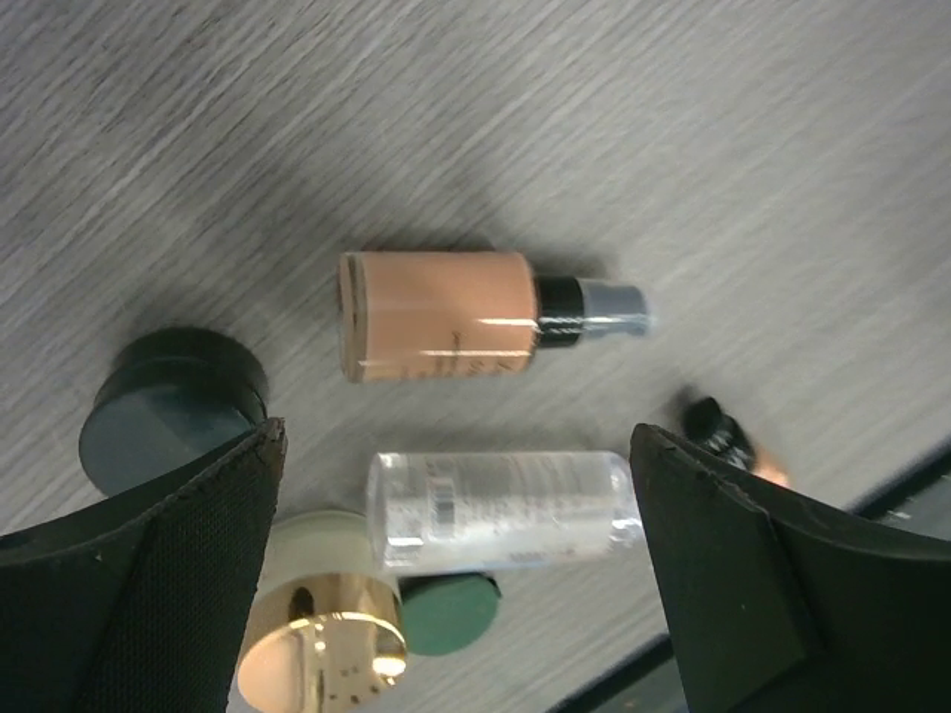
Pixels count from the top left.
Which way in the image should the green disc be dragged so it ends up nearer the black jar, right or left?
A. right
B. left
B. left
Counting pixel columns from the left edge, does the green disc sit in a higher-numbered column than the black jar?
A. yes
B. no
A. yes
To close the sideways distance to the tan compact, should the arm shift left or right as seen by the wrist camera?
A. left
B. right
A. left
